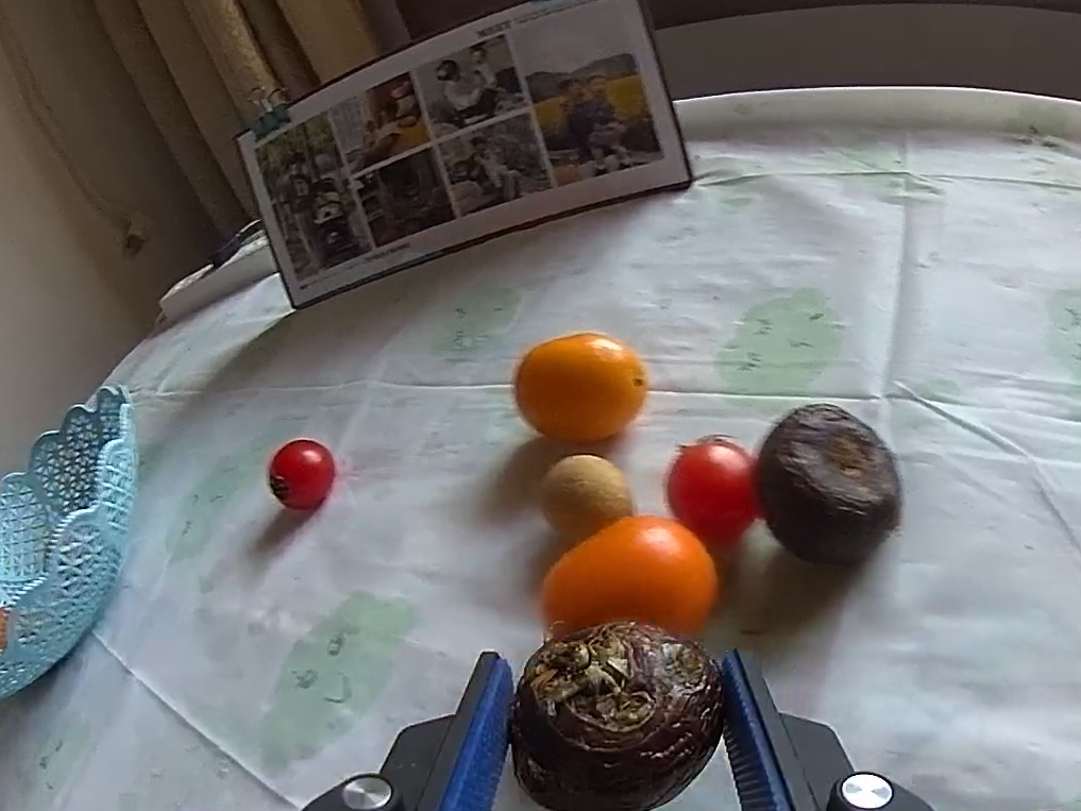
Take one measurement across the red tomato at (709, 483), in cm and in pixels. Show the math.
True size ≈ 2.8 cm
Edges: (706, 438), (715, 543)
Size in pixels = √((715 - 706)² + (543 - 438)²) = 105 px
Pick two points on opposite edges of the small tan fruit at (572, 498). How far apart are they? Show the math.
True size ≈ 2.4 cm
Edges: (544, 513), (622, 474)
Size in pixels = √((622 - 544)² + (513 - 474)²) = 87 px
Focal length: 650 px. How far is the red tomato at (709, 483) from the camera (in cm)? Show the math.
Depth = focal length · true size / size in pixels = 650 · 2.8 / 105 = 17.3 cm
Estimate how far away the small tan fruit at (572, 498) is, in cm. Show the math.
Depth = focal length · true size / size in pixels = 650 · 2.4 / 87 = 17.9 cm
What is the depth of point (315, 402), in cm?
30.8
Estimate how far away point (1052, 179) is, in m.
0.260
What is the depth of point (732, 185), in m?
0.333
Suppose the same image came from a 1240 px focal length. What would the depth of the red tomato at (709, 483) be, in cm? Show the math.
Depth = focal length · true size / size in pixels = 1240 · 2.8 / 105 = 33.1 cm
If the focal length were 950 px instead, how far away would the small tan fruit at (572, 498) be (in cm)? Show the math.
Depth = focal length · true size / size in pixels = 950 · 2.4 / 87 = 26.2 cm
